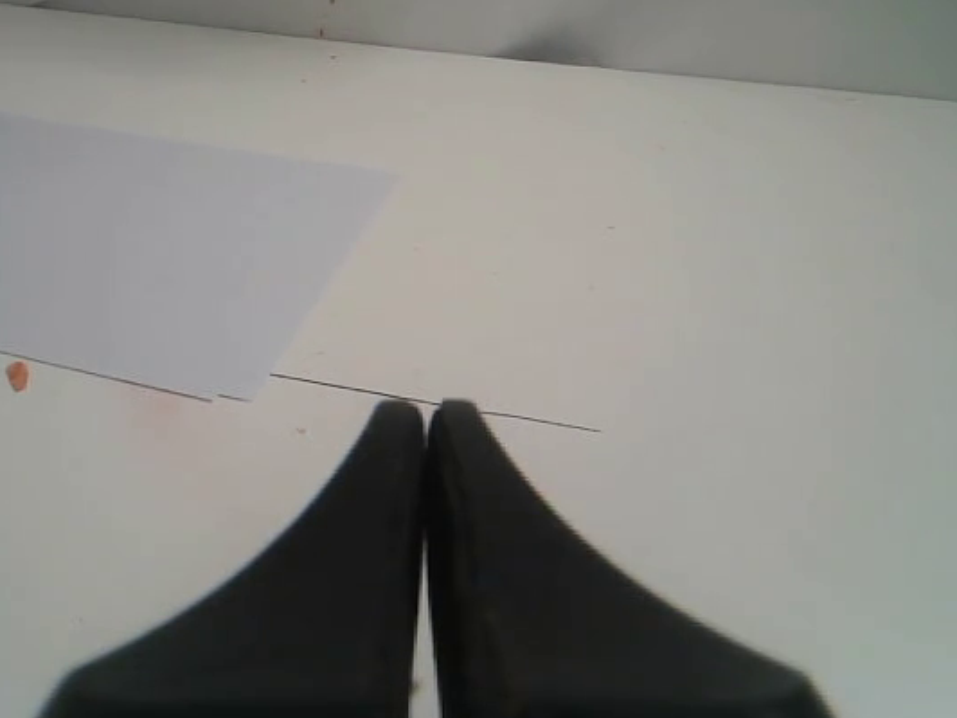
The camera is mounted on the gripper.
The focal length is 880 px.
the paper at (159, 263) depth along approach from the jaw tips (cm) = 33.8
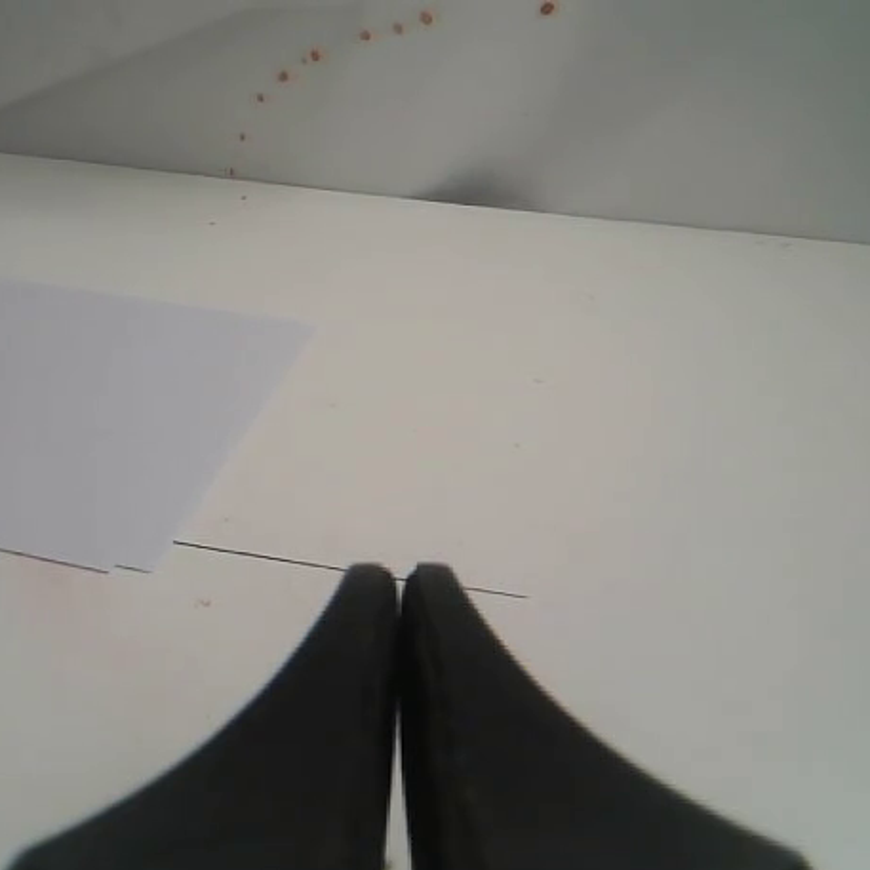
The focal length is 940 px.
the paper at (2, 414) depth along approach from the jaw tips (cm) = 33.4
